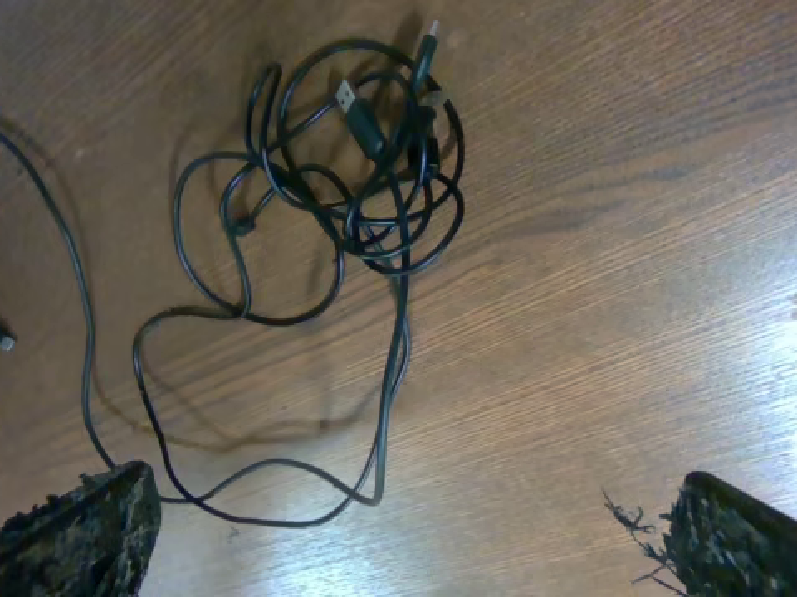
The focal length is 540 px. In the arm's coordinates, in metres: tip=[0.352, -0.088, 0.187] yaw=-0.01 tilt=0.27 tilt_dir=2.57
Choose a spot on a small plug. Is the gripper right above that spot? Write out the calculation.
Small plug: pixel (362, 123)
Where the gripper would land: (511, 261)
Offset right in the picture ≈ -0.076 m
Offset up in the picture ≈ 0.067 m
Picture right, in the arm's axes = (cos(yaw), sin(yaw)) = (cos(-0.01), sin(-0.01)) = (1.000, -0.010)
Picture up, in the arm's axes = (-sin(yaw), cos(yaw)) = (0.010, 1.000)
Move = offset right × picture right + offset up × picture up = -0.076 × (1.000, -0.010) + 0.067 × (0.010, 1.000) = (-0.075, 0.068) m
New position = tip + move = (0.352, -0.088) + (-0.075, 0.068) = (0.277, -0.020) m
Distance to move = √((-0.075)² + 0.068²) = 0.101 m
Lined up (within 0.02 m)? 0.101 ≥ 0.02, so no
